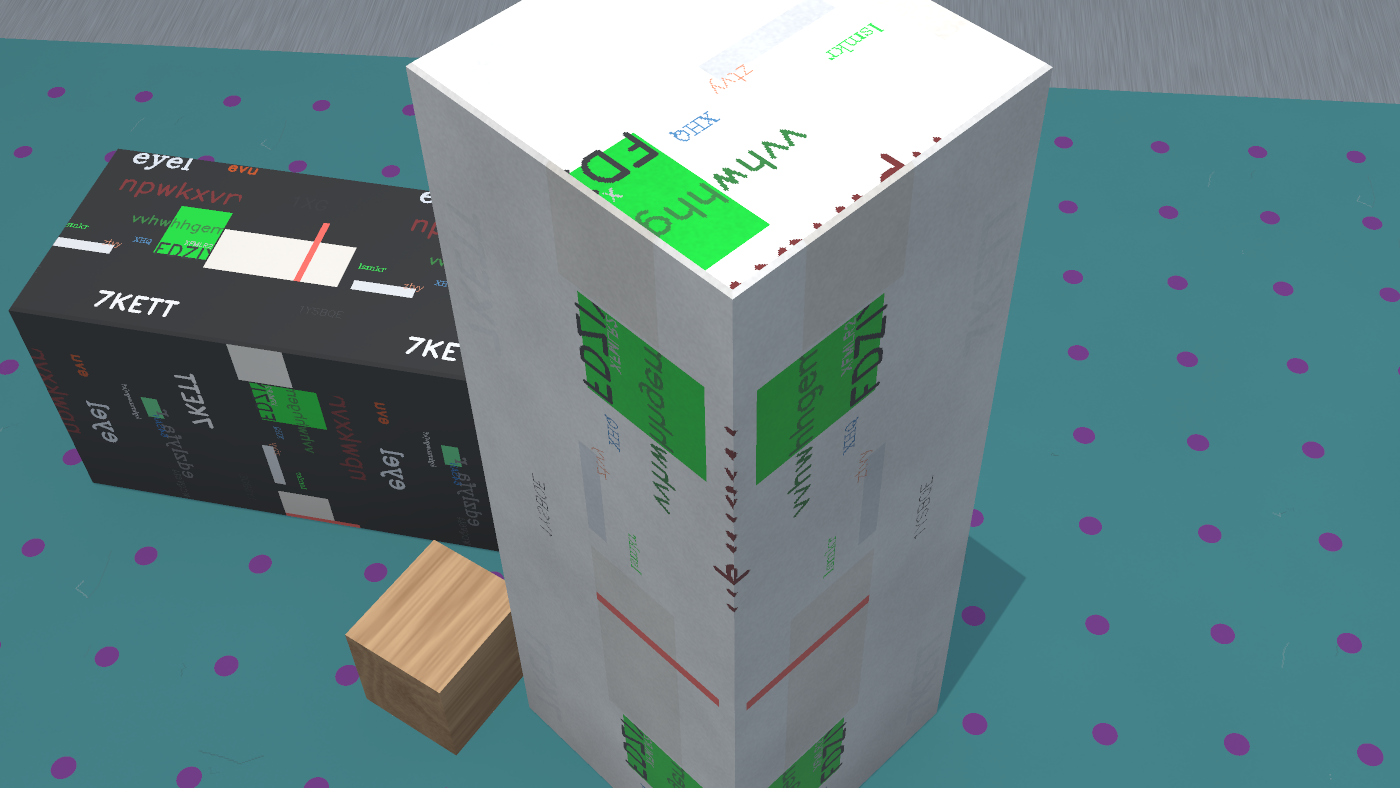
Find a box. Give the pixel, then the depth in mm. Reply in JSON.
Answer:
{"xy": [261, 346], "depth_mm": 410}

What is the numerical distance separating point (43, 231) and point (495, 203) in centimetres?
33.3

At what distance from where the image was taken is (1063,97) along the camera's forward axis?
0.582 meters

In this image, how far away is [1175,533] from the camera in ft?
1.499

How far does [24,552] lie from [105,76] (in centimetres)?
21.5

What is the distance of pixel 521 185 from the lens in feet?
0.854

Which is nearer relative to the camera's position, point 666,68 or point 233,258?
point 666,68

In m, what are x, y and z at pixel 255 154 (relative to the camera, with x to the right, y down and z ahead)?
(-0.155, -0.084, 0.570)

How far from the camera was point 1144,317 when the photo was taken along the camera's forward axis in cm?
51.1

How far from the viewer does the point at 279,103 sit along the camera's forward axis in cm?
58.8

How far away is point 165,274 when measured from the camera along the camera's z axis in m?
0.427

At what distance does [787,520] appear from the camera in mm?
287

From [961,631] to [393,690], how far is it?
15.0 centimetres

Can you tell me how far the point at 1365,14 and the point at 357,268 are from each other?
164.7 centimetres

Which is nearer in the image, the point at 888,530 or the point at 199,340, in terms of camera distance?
the point at 888,530

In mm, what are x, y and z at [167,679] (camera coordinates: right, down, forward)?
(-141, 76, 432)

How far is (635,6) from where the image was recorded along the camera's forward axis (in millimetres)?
276

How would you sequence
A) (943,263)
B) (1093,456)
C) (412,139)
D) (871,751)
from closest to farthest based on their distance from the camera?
1. (943,263)
2. (871,751)
3. (1093,456)
4. (412,139)
